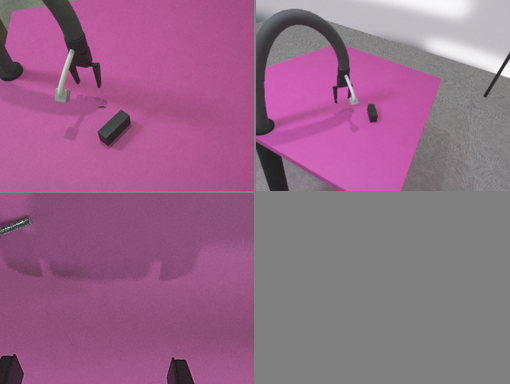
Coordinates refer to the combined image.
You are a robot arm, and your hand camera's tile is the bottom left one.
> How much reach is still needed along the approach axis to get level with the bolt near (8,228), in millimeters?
60
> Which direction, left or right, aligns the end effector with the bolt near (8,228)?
left
